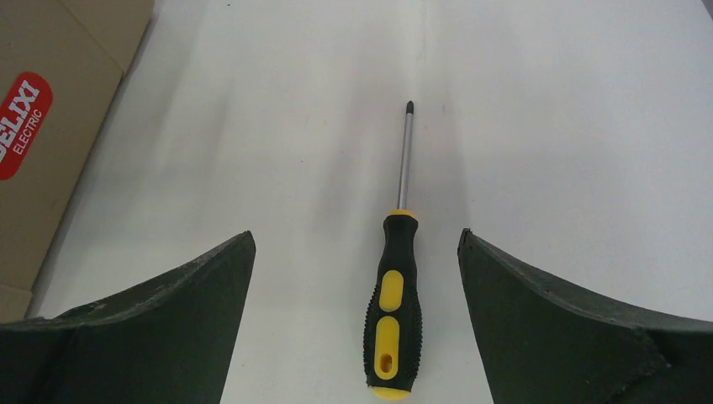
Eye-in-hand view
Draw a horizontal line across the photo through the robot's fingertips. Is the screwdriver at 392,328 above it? No.
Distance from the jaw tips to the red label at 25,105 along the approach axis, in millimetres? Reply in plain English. The forward offset of the red label at 25,105 from the gripper's fingertips along the approach axis is 115 mm.
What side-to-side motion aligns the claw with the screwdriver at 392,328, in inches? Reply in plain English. The lateral shift required before the jaws line up with the screwdriver at 392,328 is 0.7 in to the right.
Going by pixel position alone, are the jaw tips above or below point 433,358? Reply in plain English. The jaw tips appear above point 433,358 in the camera image.
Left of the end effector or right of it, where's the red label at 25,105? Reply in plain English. To bring the tool in line with the red label at 25,105, nudge it left.
